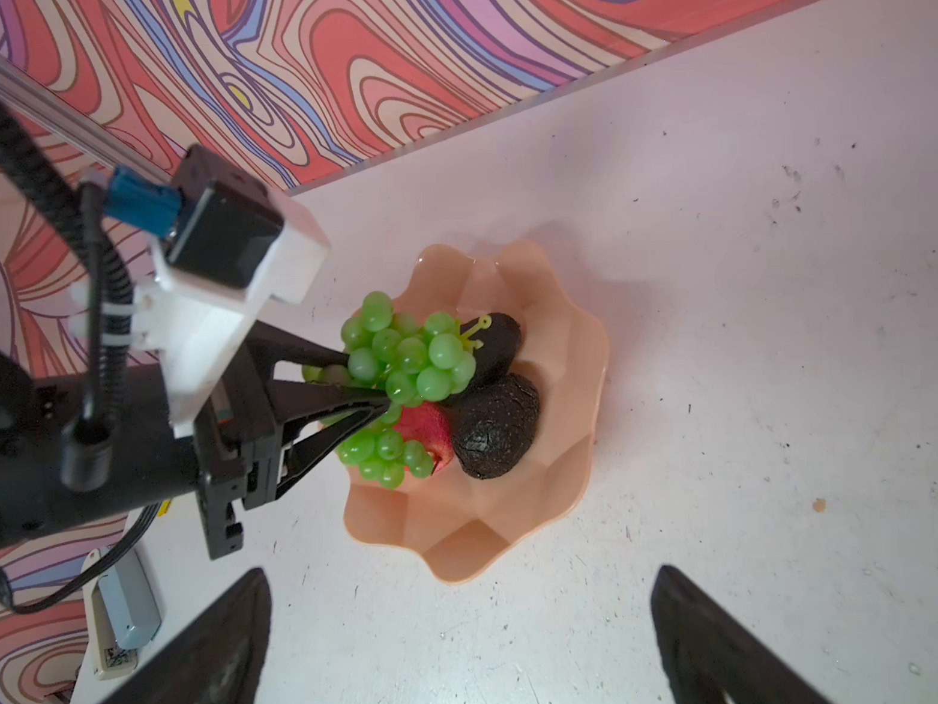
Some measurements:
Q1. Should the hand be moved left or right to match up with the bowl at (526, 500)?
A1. right

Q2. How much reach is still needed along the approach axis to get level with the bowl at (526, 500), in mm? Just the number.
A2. 156

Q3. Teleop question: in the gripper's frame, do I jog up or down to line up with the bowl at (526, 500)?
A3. down

